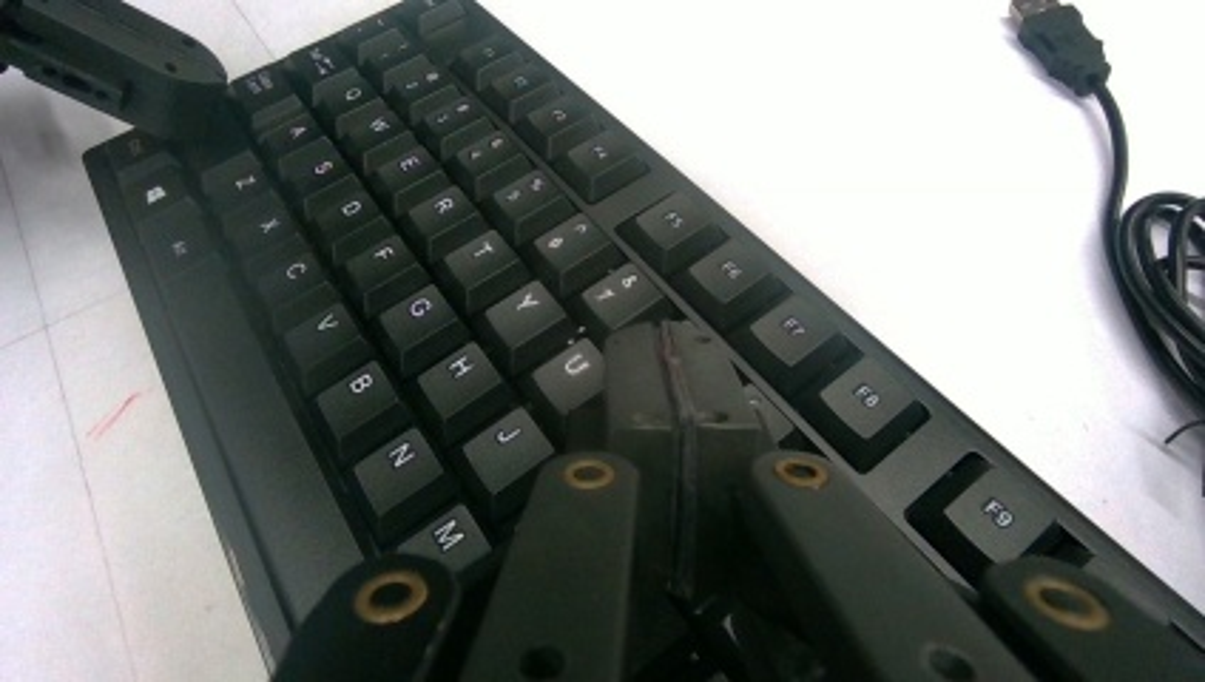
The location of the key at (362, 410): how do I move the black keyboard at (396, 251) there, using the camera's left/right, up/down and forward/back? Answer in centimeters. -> 0.0 centimeters to the left / 3.5 centimeters down / 2.0 centimeters back.
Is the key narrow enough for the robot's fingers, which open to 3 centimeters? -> Yes.
